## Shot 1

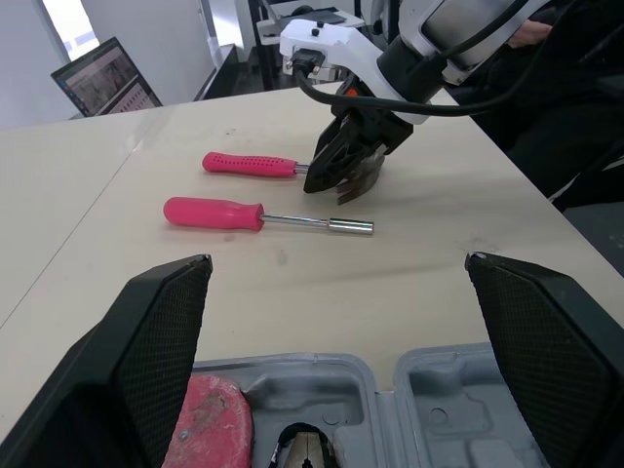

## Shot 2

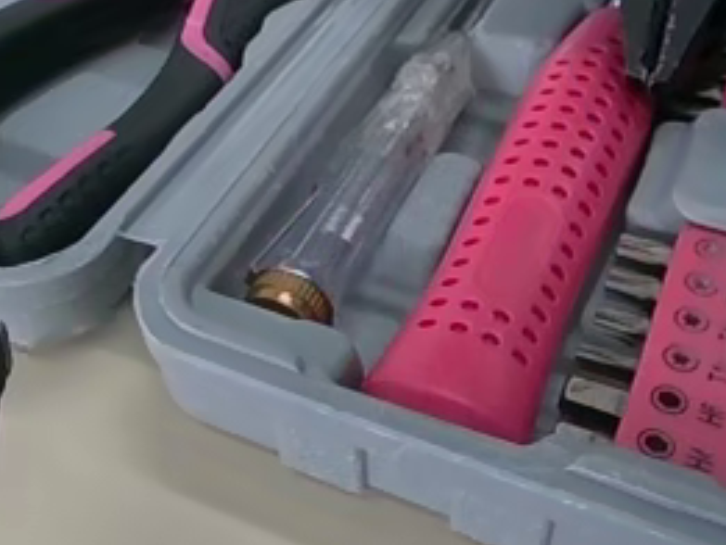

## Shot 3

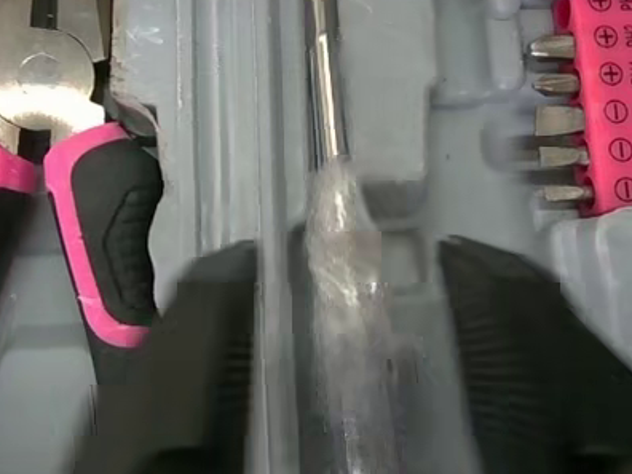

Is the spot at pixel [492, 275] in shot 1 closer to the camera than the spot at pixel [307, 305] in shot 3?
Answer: Yes
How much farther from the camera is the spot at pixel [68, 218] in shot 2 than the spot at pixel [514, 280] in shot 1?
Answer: 98 millimetres
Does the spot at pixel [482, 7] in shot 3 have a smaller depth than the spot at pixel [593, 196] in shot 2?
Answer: Yes
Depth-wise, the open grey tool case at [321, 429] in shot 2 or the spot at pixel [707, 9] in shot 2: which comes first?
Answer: The open grey tool case at [321, 429] in shot 2
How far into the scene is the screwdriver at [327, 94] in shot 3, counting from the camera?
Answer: Approx. 126 millimetres
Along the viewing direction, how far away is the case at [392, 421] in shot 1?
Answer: Approx. 160 millimetres
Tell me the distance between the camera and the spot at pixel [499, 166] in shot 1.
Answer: Approx. 328 millimetres
